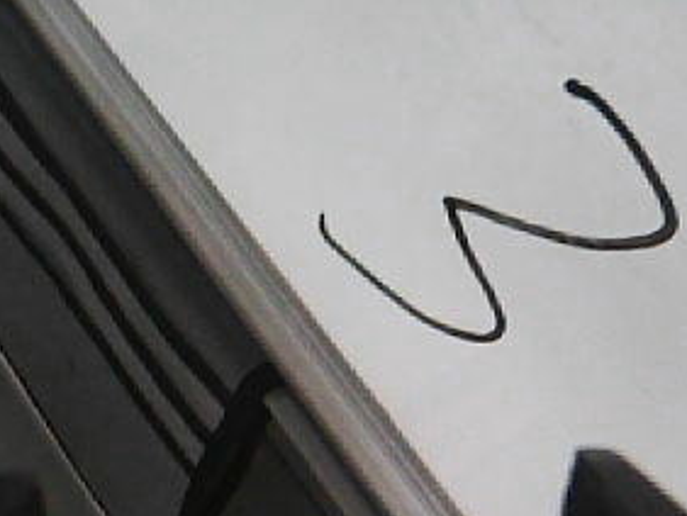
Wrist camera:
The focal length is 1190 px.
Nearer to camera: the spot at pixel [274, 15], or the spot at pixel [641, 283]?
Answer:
The spot at pixel [641, 283]
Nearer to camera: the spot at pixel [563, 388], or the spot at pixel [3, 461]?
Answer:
The spot at pixel [563, 388]
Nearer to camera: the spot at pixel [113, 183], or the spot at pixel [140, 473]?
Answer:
The spot at pixel [113, 183]
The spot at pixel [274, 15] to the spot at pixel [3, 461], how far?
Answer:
0.907 meters
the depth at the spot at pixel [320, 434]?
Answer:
0.478 meters
